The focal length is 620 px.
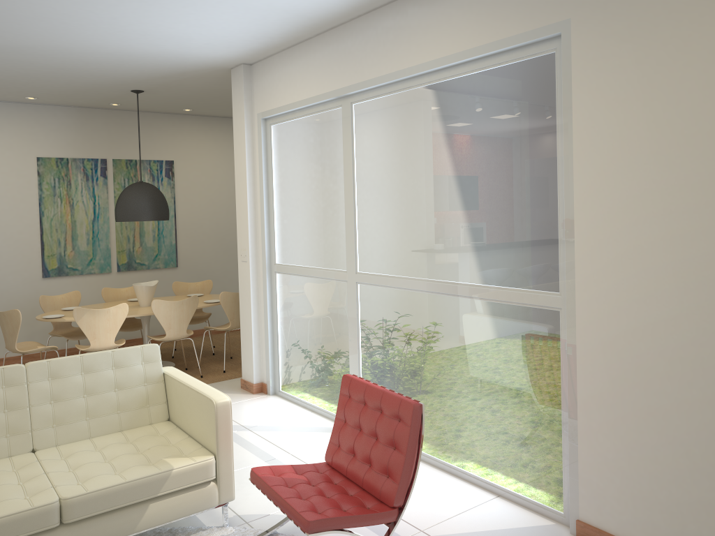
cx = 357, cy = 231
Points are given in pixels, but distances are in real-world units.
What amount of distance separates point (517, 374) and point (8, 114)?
22.4ft

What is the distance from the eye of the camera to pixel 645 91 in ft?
9.39

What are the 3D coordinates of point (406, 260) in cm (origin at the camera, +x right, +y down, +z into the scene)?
(34, 21, 437)

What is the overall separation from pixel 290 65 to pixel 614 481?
4.01 m

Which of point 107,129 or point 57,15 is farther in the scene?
point 107,129

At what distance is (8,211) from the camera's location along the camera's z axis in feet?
24.6

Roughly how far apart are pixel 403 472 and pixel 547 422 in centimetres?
98

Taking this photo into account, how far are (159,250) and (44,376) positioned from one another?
5.07 meters

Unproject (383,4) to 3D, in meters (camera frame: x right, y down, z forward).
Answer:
(0.18, -1.59, 4.33)

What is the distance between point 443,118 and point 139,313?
13.9 ft

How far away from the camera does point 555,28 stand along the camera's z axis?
3234 mm

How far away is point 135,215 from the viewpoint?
684 cm

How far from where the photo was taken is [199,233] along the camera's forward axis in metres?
8.94

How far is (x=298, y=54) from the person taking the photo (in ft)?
17.3

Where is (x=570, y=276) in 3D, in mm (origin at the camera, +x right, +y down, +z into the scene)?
(1113, 232, 3225)

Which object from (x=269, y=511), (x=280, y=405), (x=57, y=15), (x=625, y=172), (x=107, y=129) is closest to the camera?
(x=625, y=172)

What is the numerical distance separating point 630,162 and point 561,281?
0.75m

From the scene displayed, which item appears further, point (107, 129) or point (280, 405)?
point (107, 129)

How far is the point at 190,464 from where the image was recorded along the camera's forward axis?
329 centimetres

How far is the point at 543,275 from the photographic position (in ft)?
11.3

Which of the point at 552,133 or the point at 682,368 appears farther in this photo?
the point at 552,133

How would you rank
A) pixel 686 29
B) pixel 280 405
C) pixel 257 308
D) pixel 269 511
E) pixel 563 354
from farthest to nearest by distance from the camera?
pixel 257 308 → pixel 280 405 → pixel 269 511 → pixel 563 354 → pixel 686 29

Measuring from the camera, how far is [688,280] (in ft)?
9.01
